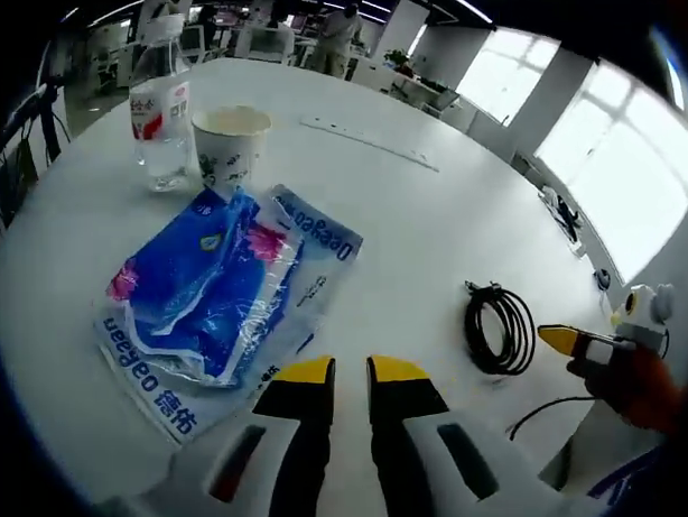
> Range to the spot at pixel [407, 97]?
272.0 cm
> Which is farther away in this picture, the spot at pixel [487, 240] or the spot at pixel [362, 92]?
the spot at pixel [362, 92]
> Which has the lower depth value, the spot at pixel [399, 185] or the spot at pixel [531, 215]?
the spot at pixel [399, 185]
